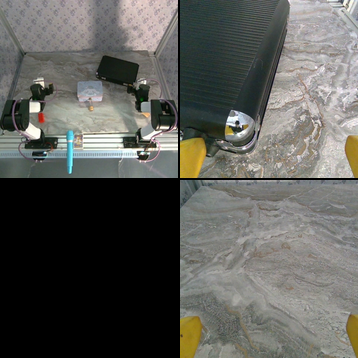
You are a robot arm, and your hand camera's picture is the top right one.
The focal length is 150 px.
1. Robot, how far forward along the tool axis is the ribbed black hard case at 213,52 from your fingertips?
5.8 cm
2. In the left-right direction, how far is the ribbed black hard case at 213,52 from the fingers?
5.3 cm to the left
